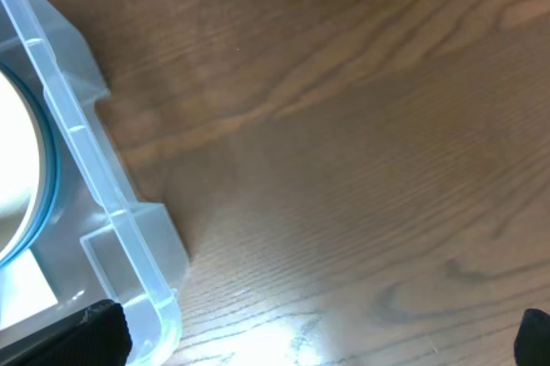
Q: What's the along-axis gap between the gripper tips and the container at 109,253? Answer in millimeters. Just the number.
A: 218
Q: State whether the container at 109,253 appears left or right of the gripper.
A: left
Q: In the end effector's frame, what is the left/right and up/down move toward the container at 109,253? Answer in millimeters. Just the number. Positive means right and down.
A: (-177, 121)
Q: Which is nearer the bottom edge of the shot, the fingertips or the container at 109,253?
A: the fingertips
